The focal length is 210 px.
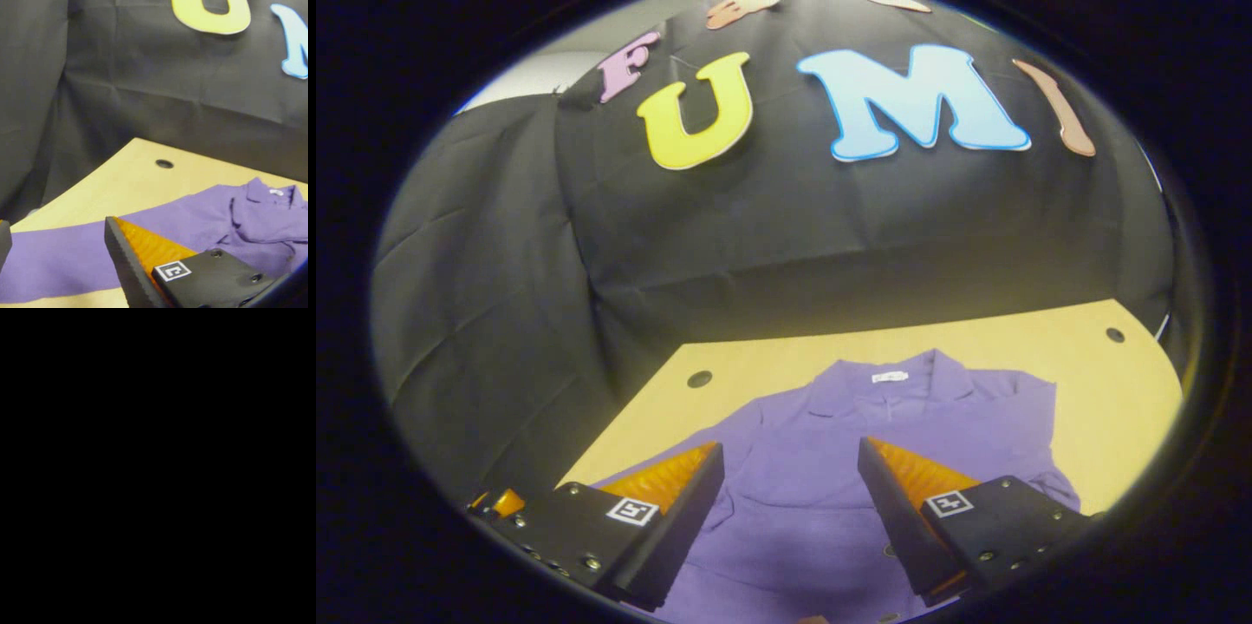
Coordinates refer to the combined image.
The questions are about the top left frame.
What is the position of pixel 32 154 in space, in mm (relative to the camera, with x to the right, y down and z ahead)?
(-585, 15, 865)

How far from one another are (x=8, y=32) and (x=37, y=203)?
1050mm

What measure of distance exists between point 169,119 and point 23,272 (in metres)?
0.737

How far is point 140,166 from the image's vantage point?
1.962 ft

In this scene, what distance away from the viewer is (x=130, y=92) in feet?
2.712

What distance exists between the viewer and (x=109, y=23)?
2.447 feet

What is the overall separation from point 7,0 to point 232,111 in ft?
3.343

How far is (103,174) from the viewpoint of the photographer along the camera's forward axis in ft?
1.658

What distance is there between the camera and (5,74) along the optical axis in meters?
0.583

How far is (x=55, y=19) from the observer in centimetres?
72.6

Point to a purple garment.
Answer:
(223,221)

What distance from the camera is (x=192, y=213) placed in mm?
440

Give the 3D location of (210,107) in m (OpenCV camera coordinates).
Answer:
(0.227, -0.180, 0.744)

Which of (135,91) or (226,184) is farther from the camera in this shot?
(135,91)

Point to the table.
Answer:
(133, 171)

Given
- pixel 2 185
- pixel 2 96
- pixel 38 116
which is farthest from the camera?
pixel 38 116

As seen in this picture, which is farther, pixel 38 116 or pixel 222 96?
pixel 38 116

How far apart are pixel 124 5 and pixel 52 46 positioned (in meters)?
0.431

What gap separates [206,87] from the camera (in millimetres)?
726
